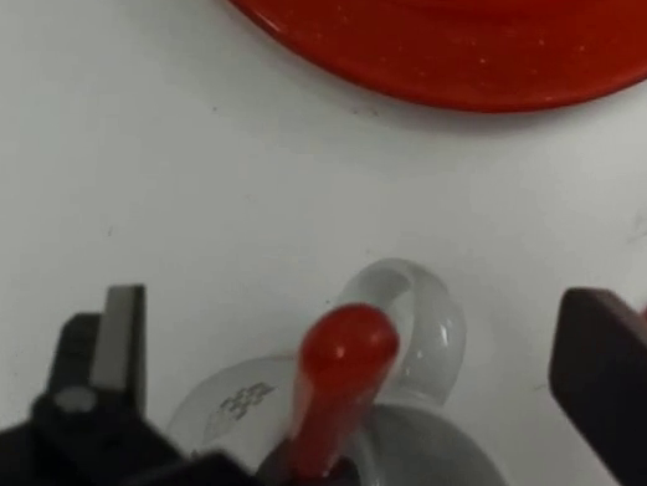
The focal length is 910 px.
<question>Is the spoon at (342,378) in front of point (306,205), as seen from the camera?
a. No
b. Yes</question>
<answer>b.</answer>
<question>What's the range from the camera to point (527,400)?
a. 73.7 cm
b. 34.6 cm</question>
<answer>b.</answer>
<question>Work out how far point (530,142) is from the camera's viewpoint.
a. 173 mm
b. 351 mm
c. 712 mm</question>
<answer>b.</answer>
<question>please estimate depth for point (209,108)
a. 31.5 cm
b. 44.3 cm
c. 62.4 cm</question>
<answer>a.</answer>
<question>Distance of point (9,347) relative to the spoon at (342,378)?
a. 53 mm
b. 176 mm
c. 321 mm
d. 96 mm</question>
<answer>b.</answer>
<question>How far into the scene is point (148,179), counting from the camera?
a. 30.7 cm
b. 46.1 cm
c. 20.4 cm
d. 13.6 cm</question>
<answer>a.</answer>
